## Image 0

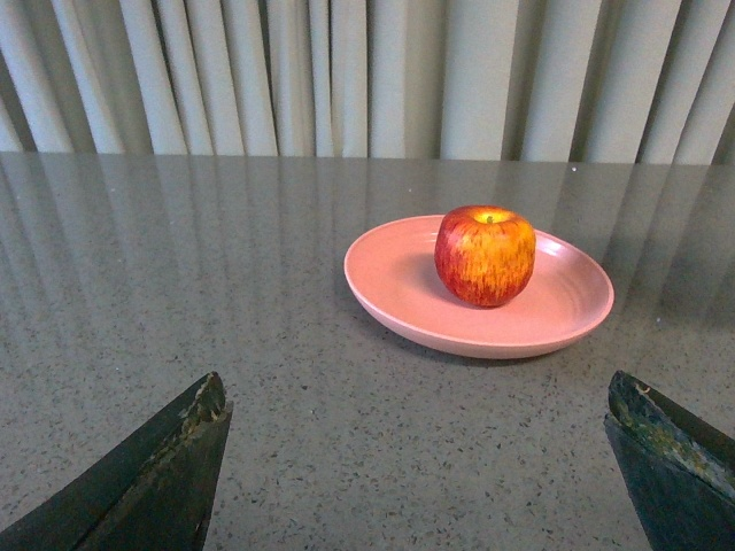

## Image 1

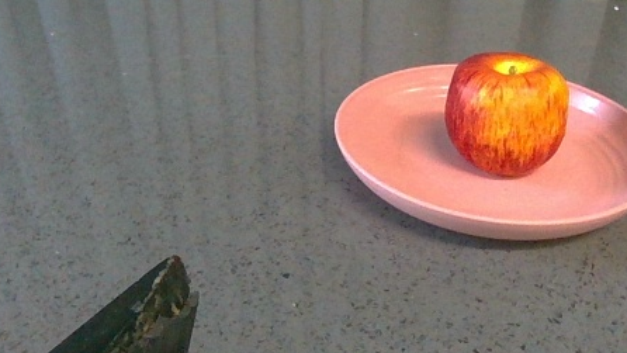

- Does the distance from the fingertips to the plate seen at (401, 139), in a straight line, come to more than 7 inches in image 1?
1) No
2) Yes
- 2
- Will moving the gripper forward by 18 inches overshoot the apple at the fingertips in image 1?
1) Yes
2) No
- 1
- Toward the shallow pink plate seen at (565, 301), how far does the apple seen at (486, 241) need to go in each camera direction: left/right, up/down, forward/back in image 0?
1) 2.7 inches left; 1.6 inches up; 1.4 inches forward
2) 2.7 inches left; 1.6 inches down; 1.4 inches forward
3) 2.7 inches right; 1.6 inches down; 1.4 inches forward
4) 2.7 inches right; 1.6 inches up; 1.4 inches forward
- 3
